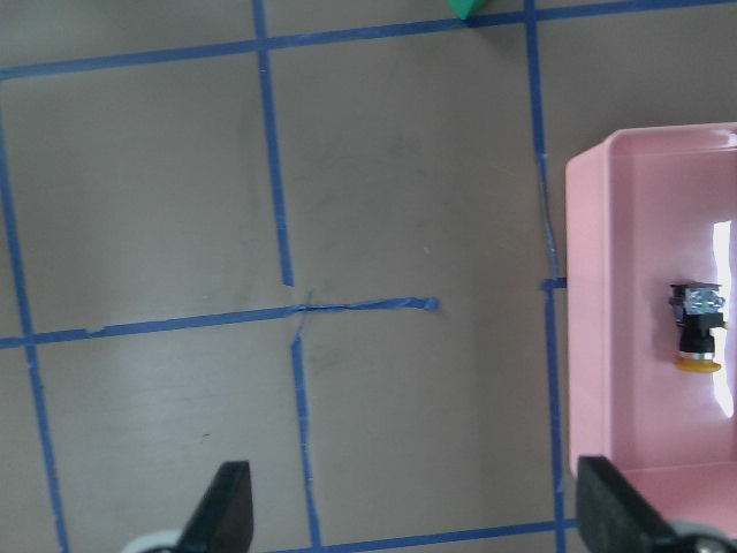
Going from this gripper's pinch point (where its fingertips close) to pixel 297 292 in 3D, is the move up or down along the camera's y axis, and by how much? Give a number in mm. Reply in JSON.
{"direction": "up", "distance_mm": 45}

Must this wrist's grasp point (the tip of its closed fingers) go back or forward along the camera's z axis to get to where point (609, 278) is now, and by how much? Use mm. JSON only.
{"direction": "forward", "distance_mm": 234}

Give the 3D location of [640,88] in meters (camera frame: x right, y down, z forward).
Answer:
(0.238, -0.167, 0.469)

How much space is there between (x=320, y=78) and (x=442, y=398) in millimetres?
307

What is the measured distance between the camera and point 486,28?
1.516 feet

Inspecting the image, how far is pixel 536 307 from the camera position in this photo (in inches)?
19.26

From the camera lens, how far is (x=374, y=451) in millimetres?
503

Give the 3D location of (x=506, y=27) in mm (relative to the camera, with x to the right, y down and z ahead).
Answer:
(118, -218, 462)

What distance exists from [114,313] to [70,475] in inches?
6.38

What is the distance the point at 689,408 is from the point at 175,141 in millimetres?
529

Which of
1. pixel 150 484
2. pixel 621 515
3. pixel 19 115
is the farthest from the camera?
pixel 150 484

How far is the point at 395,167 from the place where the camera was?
47.4cm

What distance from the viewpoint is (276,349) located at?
0.491m

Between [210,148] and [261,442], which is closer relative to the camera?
[210,148]

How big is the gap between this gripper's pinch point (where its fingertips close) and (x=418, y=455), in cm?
36.2

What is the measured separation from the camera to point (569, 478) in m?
0.508

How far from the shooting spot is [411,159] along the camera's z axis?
1.553 feet

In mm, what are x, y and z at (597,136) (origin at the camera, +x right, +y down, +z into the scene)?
(201, -126, 473)

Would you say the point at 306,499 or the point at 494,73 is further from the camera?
the point at 306,499

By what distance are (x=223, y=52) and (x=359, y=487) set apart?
1.356ft

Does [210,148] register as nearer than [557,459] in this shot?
Yes

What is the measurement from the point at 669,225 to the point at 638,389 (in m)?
0.154

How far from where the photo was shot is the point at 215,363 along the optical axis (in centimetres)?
49.2

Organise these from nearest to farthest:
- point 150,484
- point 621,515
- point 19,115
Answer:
point 621,515 < point 19,115 < point 150,484

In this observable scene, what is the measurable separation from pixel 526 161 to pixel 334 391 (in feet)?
0.888

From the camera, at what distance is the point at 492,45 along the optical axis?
18.26 inches

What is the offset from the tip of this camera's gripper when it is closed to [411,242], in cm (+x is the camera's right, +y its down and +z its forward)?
(2.5, -9.0, 32.1)
